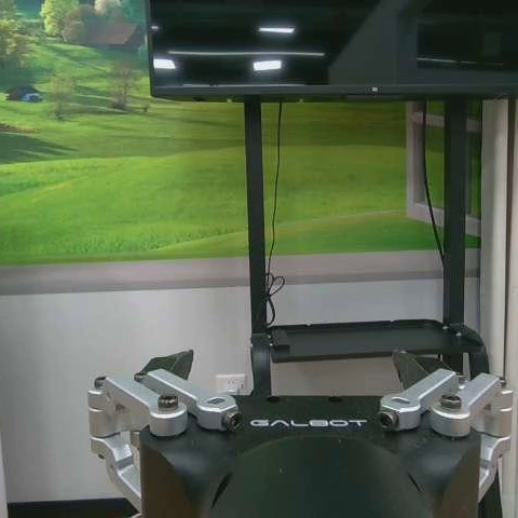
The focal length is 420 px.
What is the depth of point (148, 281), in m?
1.192
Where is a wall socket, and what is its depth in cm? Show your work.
Position in the image: (229, 383)
Edges: (216, 384), (245, 384)
Size in the image = 245 - 216 = 29 px
Real size ≈ 8.4 cm
Depth = focal length × real size / size in the image = 420 × 8.4 / 29 = 121.7 cm
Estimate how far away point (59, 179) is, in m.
1.154
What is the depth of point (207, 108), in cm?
113.1
